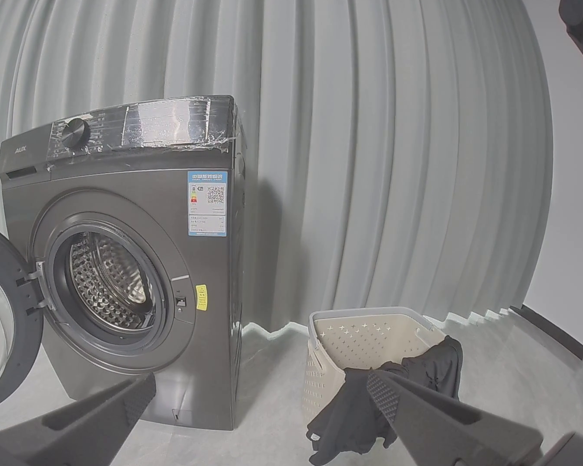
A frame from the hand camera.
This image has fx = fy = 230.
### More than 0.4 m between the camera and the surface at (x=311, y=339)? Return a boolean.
True

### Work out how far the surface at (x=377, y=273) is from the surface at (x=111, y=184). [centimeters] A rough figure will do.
Around 113 cm

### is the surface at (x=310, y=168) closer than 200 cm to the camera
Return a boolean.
True

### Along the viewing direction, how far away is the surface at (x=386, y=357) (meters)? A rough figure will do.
Around 0.72 m

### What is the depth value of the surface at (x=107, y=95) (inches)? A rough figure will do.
Around 27 in

